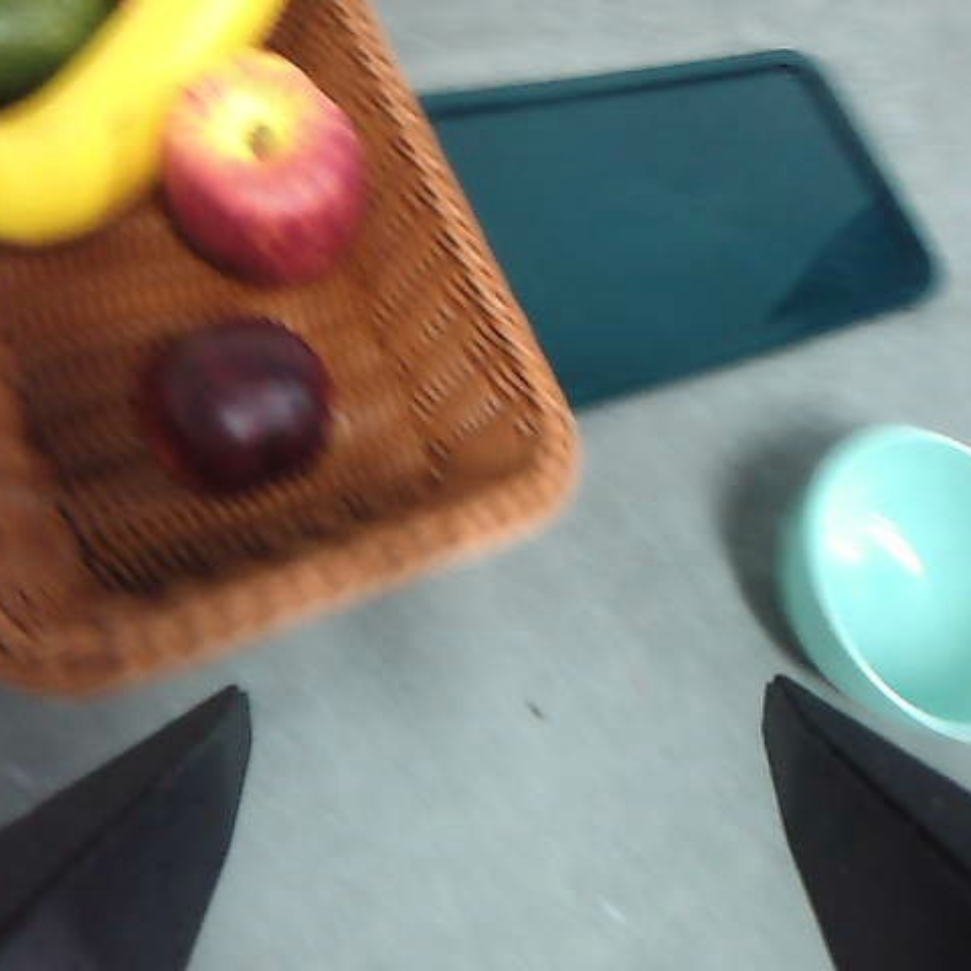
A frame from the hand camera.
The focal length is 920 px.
check: width of the dark purple plum @ <241, 401> < 4 inches? Yes.
nearer the camera? the brown wicker basket @ <474, 383> or the teal bowl @ <937, 583> The brown wicker basket.
If you measured straight from the red apple @ <261, 166> to the dark flat tray @ <678, 213> with a ruler, what would you get, in inches? Approximately 8.7 inches.
Checking: how far is the teal bowl @ <937, 583> from the dark purple plum @ <241, 401>, in inches? Approximately 12.3 inches.
